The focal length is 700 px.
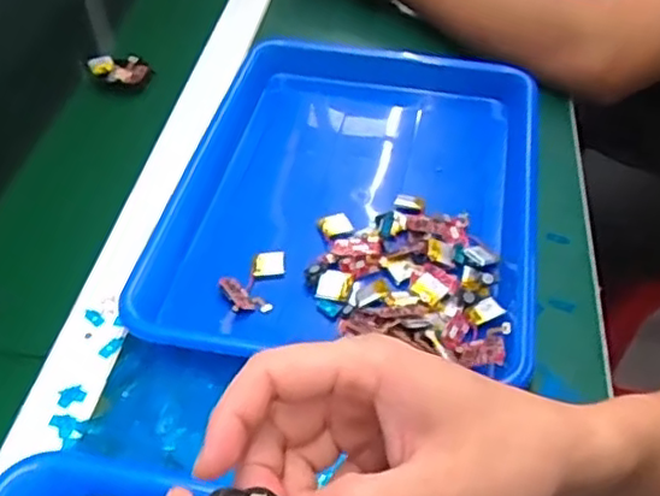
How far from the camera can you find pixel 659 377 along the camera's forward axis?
1.305m

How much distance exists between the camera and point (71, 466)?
354 mm

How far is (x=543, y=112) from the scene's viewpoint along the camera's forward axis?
614 mm

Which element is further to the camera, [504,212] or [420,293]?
[504,212]

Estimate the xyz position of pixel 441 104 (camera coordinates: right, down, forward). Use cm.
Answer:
(9.7, -12.5, 60.8)

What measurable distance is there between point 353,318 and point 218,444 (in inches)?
7.79

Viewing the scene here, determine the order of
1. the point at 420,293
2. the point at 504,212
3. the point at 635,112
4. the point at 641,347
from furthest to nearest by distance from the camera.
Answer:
the point at 641,347
the point at 635,112
the point at 504,212
the point at 420,293

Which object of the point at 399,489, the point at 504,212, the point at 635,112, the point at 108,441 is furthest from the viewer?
the point at 635,112

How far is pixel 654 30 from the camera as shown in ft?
1.785

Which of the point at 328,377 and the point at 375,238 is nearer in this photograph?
the point at 328,377

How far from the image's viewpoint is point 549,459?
0.241 m

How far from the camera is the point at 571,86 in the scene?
1.994 feet

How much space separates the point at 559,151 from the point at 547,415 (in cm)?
37.3

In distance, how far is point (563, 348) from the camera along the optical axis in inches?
17.33

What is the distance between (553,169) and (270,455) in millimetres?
398

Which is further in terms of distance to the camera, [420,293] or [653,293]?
[653,293]

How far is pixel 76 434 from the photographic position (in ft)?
1.296

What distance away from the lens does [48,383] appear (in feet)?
1.366

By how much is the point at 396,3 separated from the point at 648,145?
353 millimetres

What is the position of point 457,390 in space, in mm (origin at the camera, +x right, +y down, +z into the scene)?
(46, 51, 252)

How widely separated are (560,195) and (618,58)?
0.395ft

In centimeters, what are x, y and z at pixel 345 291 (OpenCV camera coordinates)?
(1.0, 2.9, 45.6)
